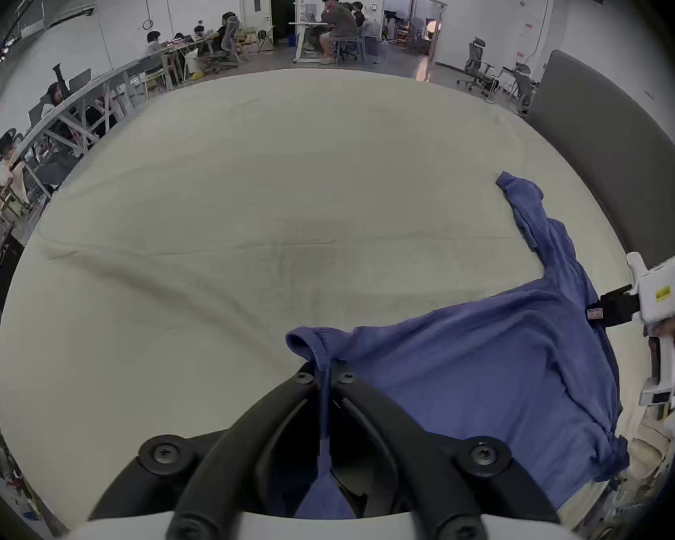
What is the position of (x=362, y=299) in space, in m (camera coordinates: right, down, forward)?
(0.024, 0.028, 0.210)

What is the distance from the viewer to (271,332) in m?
0.19

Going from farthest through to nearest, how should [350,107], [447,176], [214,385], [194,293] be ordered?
1. [350,107]
2. [447,176]
3. [194,293]
4. [214,385]

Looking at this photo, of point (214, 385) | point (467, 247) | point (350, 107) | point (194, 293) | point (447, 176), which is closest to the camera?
point (214, 385)

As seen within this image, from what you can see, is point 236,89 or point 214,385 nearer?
point 214,385

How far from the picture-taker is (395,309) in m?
0.21

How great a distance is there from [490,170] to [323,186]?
349mm

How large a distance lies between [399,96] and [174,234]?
685 millimetres

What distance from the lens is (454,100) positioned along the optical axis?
1.965 feet

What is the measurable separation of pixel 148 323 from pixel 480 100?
131.2 centimetres

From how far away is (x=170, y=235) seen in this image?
0.744 ft

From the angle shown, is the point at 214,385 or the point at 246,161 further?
the point at 246,161

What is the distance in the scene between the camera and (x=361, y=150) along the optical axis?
333 millimetres

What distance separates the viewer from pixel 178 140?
1.133ft

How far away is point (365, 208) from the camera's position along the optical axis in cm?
26.7

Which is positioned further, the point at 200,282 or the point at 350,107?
the point at 350,107

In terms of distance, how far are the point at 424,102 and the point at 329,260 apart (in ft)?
2.11

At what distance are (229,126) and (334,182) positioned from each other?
11.58 inches

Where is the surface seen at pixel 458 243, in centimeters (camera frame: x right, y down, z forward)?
(15.1, -3.2, 25.3)

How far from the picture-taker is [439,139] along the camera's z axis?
15.34 inches

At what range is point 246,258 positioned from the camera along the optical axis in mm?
220

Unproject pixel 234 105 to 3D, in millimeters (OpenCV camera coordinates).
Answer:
(-259, -423, 432)

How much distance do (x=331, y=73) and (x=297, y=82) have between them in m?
0.20
